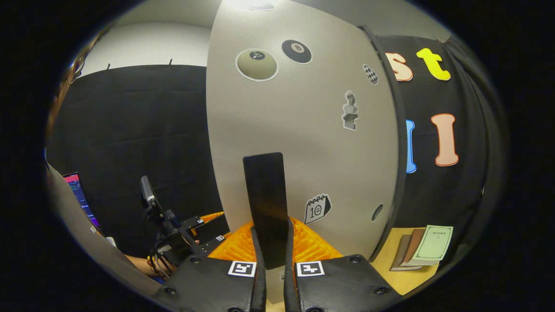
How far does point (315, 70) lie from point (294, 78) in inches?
1.63

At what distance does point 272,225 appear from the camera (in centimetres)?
11.8

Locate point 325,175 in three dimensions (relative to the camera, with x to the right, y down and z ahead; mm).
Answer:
(58, 27, 181)

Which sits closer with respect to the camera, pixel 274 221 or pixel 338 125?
pixel 274 221

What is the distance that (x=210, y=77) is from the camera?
0.381ft

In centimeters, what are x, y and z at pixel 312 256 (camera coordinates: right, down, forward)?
(2.4, 7.8, 8.3)

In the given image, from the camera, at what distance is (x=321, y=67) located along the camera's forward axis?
0.570ft

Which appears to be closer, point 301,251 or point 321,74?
point 301,251

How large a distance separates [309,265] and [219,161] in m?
0.114

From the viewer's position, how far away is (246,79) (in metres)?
0.135

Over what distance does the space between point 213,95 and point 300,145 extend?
0.104 meters

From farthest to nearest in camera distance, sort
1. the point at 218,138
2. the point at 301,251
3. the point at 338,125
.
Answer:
the point at 338,125
the point at 218,138
the point at 301,251

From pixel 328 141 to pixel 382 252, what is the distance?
726 mm

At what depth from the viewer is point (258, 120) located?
144 mm

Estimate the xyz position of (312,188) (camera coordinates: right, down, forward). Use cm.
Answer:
(4.0, 4.2, 17.2)

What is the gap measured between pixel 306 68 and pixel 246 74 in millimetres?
79

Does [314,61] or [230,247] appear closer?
[230,247]

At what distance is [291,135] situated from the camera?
0.157 metres

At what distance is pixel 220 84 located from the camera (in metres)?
0.122

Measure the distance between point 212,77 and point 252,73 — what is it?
4.2 centimetres

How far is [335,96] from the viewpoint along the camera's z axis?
0.184 meters

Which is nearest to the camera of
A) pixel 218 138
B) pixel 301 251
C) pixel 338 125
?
pixel 301 251

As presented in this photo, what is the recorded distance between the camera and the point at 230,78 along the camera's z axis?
0.417 ft
